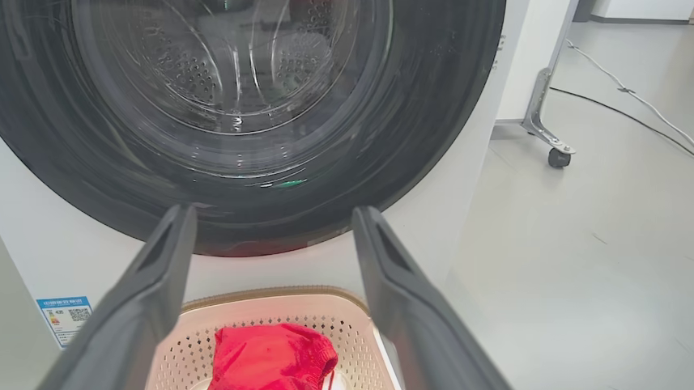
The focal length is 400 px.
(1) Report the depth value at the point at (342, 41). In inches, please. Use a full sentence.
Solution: The point at (342, 41) appears at a camera distance of 15.5 inches.
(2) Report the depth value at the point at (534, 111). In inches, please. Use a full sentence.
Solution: The point at (534, 111) appears at a camera distance of 48.2 inches.
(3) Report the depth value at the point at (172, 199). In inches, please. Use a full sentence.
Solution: The point at (172, 199) appears at a camera distance of 15.6 inches.
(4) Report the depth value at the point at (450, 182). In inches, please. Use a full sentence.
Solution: The point at (450, 182) appears at a camera distance of 19.3 inches.
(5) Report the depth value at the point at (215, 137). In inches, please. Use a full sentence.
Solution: The point at (215, 137) appears at a camera distance of 16.7 inches.
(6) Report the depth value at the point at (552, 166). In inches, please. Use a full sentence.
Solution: The point at (552, 166) appears at a camera distance of 51.0 inches.
